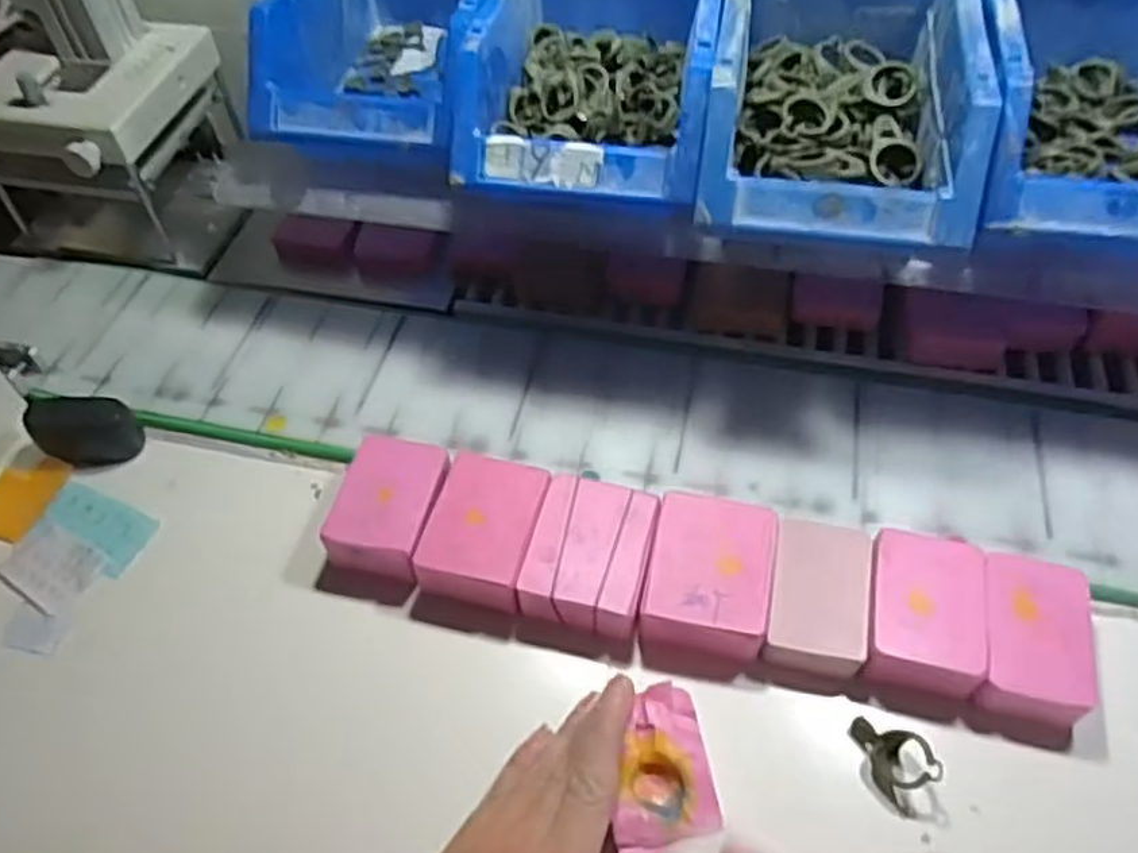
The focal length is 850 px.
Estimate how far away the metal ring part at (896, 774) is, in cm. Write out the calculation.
Edge pixels: (864, 716), (927, 819)
Actual span ≈ 5.3 cm
Apparent span = √((927 − 864)² + (819 − 716)²) = 121 px
Depth = focal length × actual span ÷ apparent span = 850 × 5.3 ÷ 121 = 37.2 cm
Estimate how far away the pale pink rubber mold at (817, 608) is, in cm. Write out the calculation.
Edge pixels: (831, 523), (812, 674)
Actual span ≈ 7.5 cm
Apparent span = √((831 − 812)² + (674 − 523)²) = 152 px
Depth = focal length × actual span ÷ apparent span = 850 × 7.5 ÷ 152 = 41.9 cm
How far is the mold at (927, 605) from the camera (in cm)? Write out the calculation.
Edge pixels: (927, 535), (927, 694)
Actual span ≈ 7.4 cm
Apparent span = 694 − 535 = 159 px
Depth = focal length × actual span ÷ apparent span = 850 × 7.4 ÷ 159 = 39.6 cm
